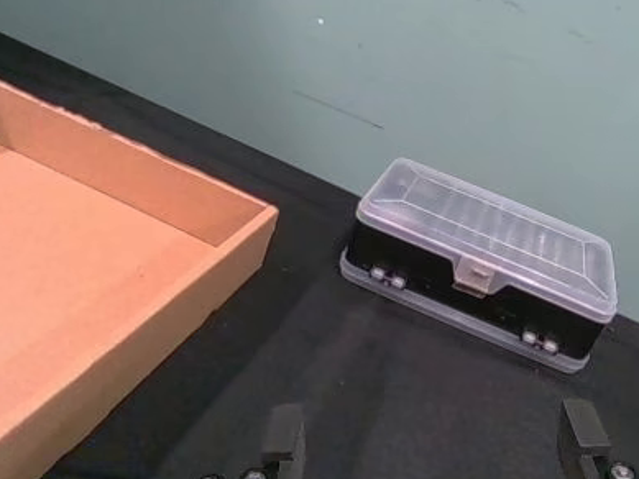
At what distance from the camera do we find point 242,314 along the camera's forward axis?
0.338m

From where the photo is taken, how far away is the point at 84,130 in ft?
1.250

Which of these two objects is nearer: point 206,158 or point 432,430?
point 432,430

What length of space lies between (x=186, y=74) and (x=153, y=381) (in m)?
0.611

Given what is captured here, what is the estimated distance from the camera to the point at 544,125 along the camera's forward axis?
25.94 inches

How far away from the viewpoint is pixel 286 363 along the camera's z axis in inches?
12.46

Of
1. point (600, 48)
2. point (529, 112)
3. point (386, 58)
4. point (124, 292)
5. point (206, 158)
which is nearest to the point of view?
point (124, 292)

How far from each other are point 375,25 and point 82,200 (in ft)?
1.400

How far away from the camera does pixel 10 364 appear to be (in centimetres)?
27.3

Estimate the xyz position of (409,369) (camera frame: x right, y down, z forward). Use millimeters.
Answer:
(47, 67, 336)

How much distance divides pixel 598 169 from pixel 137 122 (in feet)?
1.507

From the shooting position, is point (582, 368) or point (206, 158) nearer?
point (582, 368)

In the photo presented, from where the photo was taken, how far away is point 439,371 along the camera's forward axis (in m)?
0.341

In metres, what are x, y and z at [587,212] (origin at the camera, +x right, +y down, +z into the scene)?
(0.290, -0.029, 0.676)

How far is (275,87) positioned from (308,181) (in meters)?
0.339

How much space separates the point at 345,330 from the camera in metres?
0.349

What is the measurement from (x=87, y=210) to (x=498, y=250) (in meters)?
0.234

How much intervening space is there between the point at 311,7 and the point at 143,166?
0.417 metres

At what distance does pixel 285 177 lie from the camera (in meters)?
0.472

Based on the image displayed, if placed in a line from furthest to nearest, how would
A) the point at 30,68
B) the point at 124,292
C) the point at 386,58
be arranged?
the point at 386,58 → the point at 30,68 → the point at 124,292

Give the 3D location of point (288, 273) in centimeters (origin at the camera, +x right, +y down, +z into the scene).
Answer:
(-1.7, 1.9, 37.9)

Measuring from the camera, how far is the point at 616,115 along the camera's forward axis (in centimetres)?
62.4

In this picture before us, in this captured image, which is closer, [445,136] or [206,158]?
[206,158]
